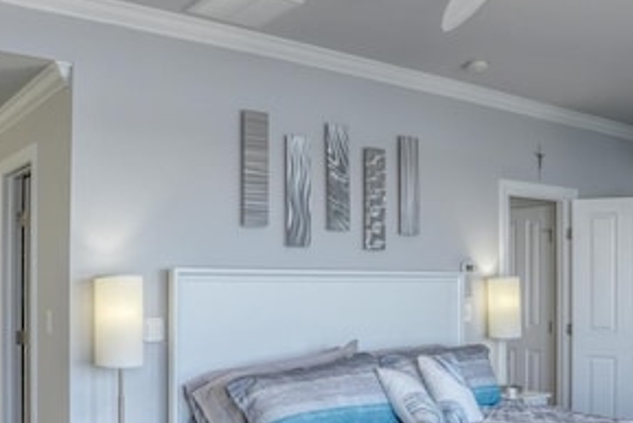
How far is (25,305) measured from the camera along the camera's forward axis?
4.30 m

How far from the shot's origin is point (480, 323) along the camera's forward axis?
4826 mm

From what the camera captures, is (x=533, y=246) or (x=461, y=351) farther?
(x=533, y=246)

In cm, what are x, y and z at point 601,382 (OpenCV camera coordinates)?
(209, 127, 530)

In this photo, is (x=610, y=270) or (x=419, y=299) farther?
(x=610, y=270)

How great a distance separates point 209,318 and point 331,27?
62.1 inches

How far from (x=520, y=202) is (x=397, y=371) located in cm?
327

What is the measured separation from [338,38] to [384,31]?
9.8 inches

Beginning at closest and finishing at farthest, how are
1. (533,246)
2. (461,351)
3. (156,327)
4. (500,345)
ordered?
(156,327)
(461,351)
(500,345)
(533,246)

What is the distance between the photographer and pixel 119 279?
305 centimetres

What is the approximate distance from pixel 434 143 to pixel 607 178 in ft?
6.39

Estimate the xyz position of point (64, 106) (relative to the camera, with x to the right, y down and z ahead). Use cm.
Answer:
(-116, -47, 340)

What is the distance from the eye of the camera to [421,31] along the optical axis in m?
3.84

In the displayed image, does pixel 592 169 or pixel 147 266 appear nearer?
pixel 147 266

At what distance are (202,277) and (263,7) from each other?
4.24 ft

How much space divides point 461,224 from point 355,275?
1026 mm

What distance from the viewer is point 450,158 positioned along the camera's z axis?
4.78 metres

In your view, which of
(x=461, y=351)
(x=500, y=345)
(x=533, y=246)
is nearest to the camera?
(x=461, y=351)

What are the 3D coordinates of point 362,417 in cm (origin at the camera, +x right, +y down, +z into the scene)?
(21, 94, 325)

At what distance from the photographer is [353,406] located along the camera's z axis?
3.25 meters

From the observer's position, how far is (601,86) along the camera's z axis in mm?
4831

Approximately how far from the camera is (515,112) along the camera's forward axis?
205 inches

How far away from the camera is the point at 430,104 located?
15.4 ft
